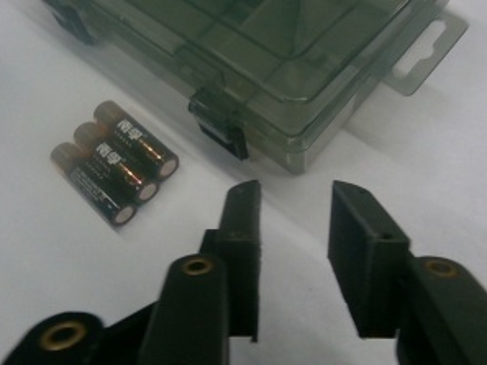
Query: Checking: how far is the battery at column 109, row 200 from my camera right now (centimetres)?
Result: 16
